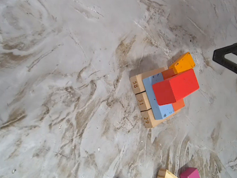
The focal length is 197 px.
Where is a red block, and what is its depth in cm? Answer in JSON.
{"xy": [175, 86], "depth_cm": 25.9}
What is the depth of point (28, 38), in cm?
22.8
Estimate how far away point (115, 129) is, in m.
0.27
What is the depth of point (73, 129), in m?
0.24
